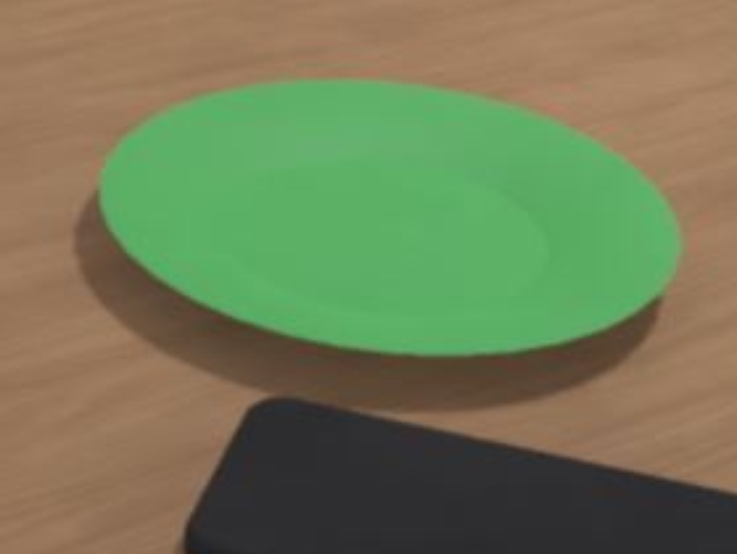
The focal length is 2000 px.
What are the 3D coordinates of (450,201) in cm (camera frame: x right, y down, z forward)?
(2.7, -2.5, 66.2)

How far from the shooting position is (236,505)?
1.629 ft

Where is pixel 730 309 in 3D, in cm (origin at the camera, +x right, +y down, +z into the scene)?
(11.1, 1.0, 62.6)

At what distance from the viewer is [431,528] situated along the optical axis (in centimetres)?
49.7

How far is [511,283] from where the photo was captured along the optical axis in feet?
2.03

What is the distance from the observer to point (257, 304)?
1.883 ft

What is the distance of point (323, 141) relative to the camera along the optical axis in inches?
26.94

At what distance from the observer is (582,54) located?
0.79 meters

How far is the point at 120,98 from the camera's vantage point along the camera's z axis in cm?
71.5

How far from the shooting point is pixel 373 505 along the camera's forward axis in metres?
0.50

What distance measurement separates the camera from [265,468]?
20.15 inches
